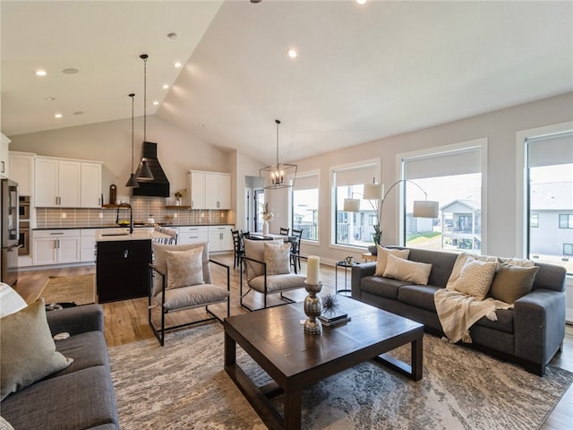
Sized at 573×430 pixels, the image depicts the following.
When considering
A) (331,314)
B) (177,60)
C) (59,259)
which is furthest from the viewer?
(59,259)

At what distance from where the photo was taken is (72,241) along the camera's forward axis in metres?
6.53

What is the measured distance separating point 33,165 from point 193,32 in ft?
16.2

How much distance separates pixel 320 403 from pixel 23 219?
7.26 meters

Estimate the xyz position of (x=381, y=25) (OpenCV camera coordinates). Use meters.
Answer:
(1.07, -2.12, 3.21)

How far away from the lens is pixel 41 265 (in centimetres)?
624

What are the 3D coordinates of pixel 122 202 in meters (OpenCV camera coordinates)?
(-4.35, -0.32, 7.60)

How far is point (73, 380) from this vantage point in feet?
4.80

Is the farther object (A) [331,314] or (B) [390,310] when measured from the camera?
(B) [390,310]

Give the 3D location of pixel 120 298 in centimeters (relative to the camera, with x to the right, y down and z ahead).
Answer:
(-243, 122, 420)

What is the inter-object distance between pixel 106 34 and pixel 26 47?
0.80 meters

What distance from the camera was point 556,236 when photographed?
3697 millimetres

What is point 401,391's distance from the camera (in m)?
2.13

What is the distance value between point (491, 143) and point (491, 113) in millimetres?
444

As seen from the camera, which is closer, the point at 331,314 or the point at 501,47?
the point at 331,314

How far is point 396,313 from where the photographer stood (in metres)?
3.44

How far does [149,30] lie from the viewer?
3.48 metres

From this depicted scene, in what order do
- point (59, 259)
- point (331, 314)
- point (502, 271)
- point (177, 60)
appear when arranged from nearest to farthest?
1. point (331, 314)
2. point (502, 271)
3. point (177, 60)
4. point (59, 259)

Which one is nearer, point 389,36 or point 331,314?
point 331,314

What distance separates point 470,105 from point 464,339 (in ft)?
10.7

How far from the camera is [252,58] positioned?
4434mm

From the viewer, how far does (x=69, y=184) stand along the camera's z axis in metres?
6.68

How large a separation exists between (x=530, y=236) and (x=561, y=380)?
222cm
